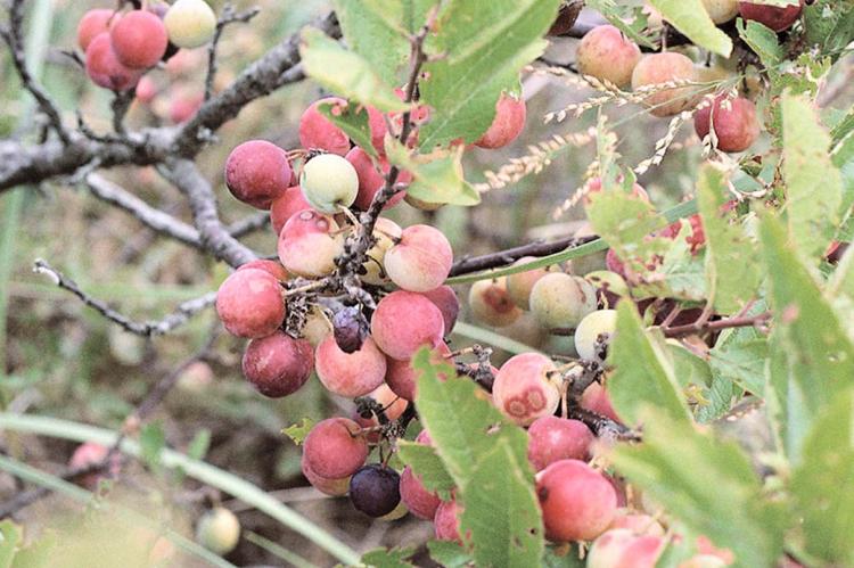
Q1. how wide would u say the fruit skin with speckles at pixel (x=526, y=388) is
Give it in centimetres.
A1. 1.7 centimetres

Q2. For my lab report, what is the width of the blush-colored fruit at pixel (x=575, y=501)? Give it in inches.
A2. 0.8 inches

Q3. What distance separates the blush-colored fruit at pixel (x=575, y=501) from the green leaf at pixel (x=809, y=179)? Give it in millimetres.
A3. 91 millimetres

